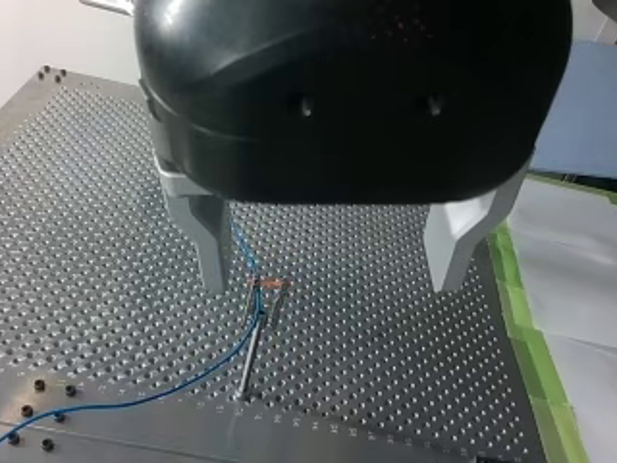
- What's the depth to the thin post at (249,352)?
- 22.8 in
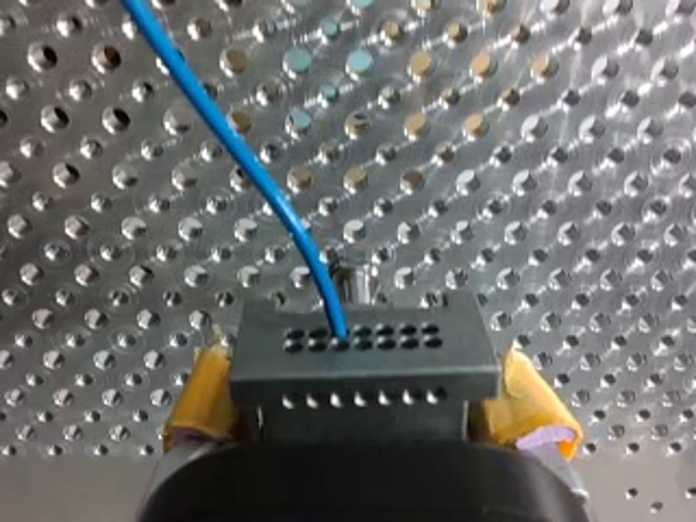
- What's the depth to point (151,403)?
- 11.1 in
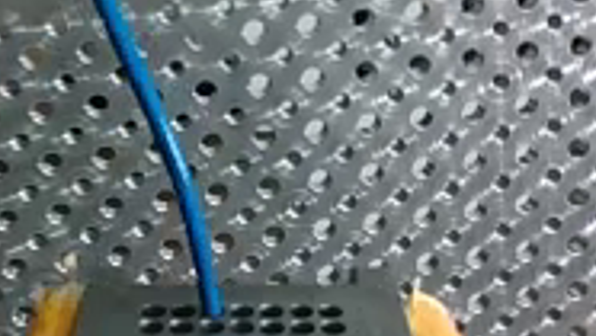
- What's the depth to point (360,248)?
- 15.0 in
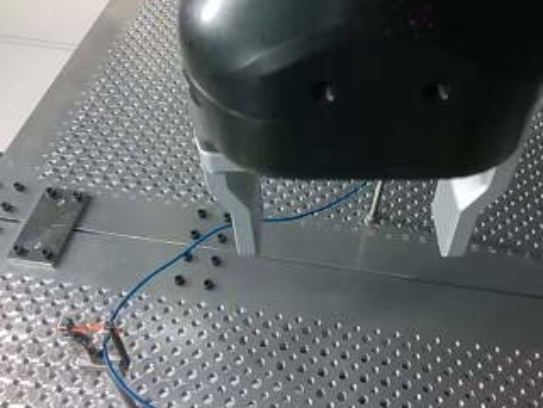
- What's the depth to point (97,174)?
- 25.1 in
